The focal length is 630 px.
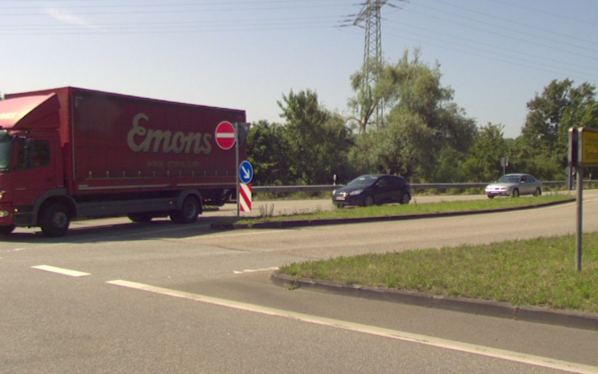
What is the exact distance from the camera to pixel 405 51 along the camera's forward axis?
5307 centimetres

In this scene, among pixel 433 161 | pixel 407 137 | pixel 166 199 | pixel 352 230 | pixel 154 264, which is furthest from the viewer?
pixel 433 161

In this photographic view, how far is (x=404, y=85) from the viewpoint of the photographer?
52.8m

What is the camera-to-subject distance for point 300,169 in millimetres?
49124

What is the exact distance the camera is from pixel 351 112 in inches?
2117

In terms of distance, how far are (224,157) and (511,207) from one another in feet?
37.4

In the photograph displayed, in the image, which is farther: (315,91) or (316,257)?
(315,91)

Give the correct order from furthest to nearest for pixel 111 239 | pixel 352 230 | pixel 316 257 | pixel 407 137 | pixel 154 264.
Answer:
pixel 407 137, pixel 352 230, pixel 111 239, pixel 316 257, pixel 154 264

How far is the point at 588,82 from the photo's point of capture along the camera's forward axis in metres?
71.5

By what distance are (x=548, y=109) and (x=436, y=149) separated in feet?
91.8

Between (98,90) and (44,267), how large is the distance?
7373mm

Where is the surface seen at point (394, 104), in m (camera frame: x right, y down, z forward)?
(8.55, -7.15, 55.88)

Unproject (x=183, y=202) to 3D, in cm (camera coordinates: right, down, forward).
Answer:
(-350, 46, 1945)

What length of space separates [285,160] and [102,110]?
30873mm

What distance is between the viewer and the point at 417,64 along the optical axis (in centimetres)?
5697

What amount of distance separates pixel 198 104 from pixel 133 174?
136 inches

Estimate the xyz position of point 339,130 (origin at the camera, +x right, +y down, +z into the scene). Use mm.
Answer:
(3411, -4535, 52052)

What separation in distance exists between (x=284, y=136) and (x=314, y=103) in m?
3.45

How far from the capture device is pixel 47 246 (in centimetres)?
1374

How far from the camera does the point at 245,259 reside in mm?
11117

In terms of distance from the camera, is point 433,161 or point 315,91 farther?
point 433,161

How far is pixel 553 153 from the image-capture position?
232ft

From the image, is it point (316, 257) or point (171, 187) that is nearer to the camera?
point (316, 257)
